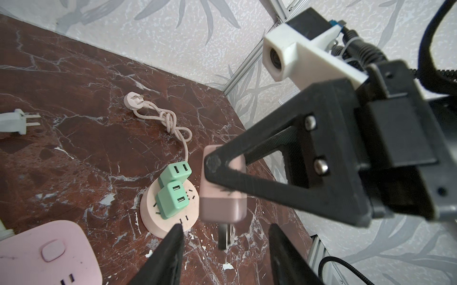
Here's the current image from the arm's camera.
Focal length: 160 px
What's the actual width across the green plug near <172, 199>?
[A] 0.08 m [B] 0.03 m [C] 0.05 m
[C] 0.05 m
Which of these is closer to the viewer: the green plug near <172, 199> or the pink power strip?
[A] the green plug [B] the pink power strip
[B] the pink power strip
